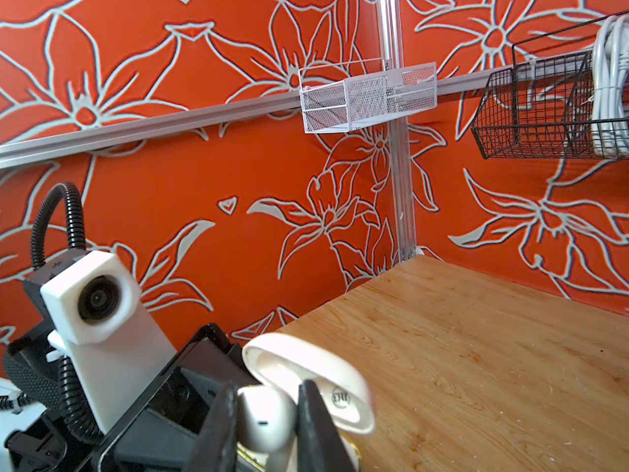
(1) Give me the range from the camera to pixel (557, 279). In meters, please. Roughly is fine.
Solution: ~0.72 m.
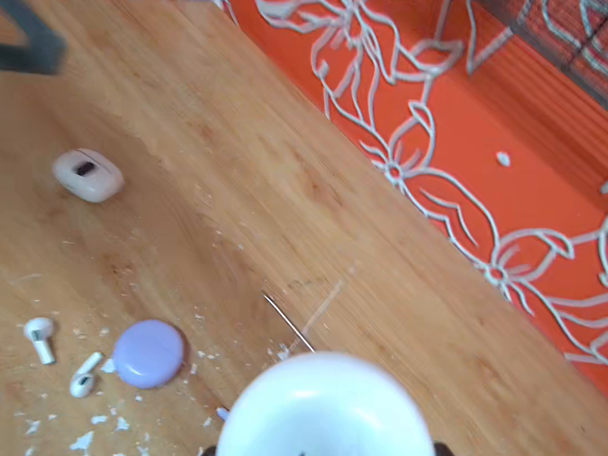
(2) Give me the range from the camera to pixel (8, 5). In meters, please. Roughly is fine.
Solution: ~0.17 m.
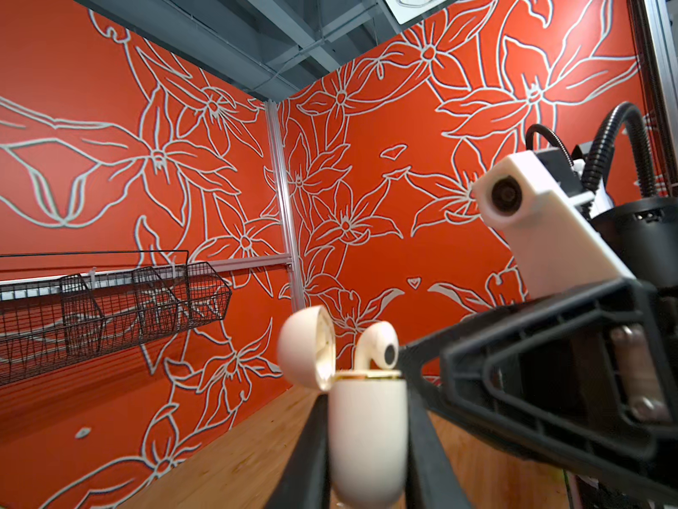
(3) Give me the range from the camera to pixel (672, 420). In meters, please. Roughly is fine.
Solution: ~0.08 m.
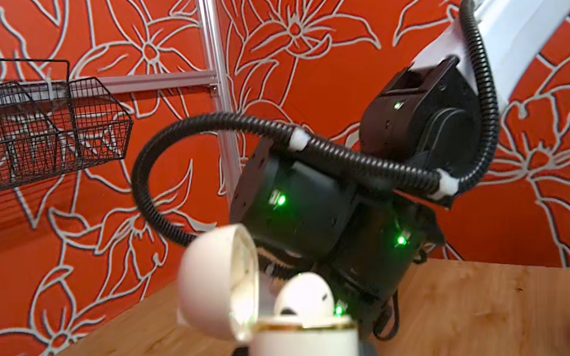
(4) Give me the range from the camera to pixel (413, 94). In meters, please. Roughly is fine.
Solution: ~0.26 m.
